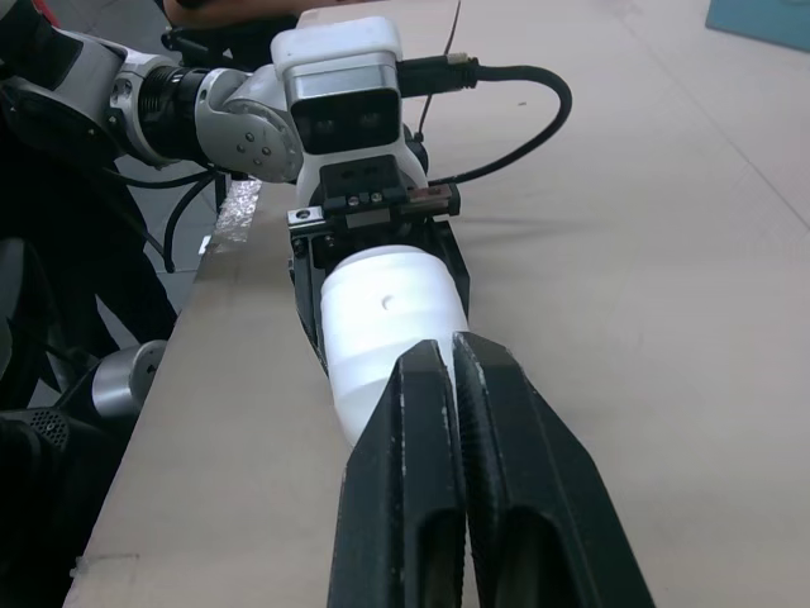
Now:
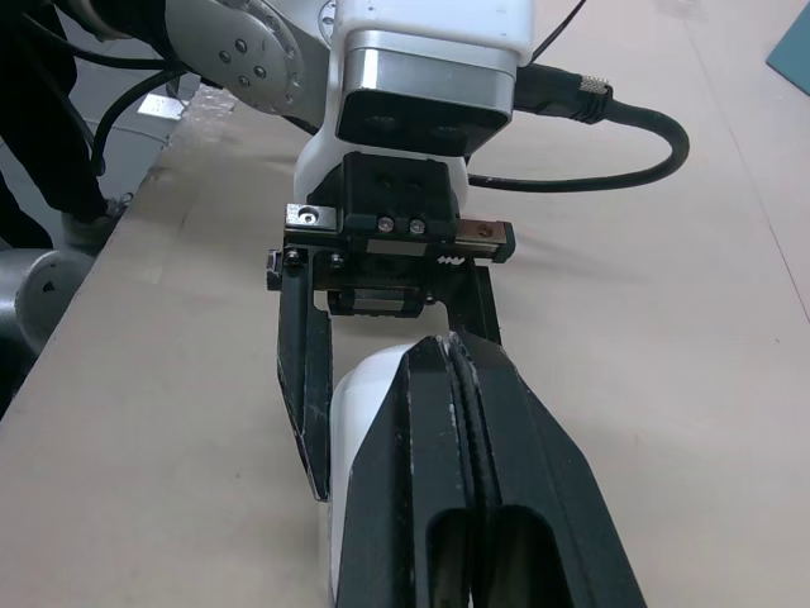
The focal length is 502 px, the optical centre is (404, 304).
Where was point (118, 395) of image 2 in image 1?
[211, 398]
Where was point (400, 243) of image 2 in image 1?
[369, 213]
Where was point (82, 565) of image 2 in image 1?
[206, 512]
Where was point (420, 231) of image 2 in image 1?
[379, 199]
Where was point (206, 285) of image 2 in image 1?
[261, 312]
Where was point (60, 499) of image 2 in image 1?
[182, 473]
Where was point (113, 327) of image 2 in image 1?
[199, 355]
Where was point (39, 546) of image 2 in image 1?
[175, 505]
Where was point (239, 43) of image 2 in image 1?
[248, 136]
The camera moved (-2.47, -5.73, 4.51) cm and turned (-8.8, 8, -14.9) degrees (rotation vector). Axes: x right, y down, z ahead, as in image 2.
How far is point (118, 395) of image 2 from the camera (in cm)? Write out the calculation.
In image 1: (211, 398)
Lens distortion: small
Corrected for the turn = (211, 398) rotated by (8.8, -8, 14.9) degrees = (119, 259)
Shift in y = 259 − 395 = -136 px
Pixels from centre = 259 − 304 = -45 px
Depth = (focal length × move down − pixels from centre × move ahead) / shift = (502 × (-5.73) − (-45) × 4.51) / (-136) = (-2876.46 − (-202.95)) / (-136) = -2673.51 / (-136) = 19.7 cm
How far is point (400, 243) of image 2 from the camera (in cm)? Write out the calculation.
In image 1: (369, 213)
Lens distortion: small
Corrected for the turn = (369, 213) rotated by (8.8, -8, 14.9) degrees = (332, 113)
Shift in y = 113 − 243 = -130 px
Pixels from centre = 113 − 304 = -191 px
Depth = (focal length × move down − pixels from centre × move ahead) / shift = (502 × (-5.73) − (-191) × 4.51) / (-130) = (-2876.46 − (-861.41)) / (-130) = -2015.05 / (-130) = 15.5 cm
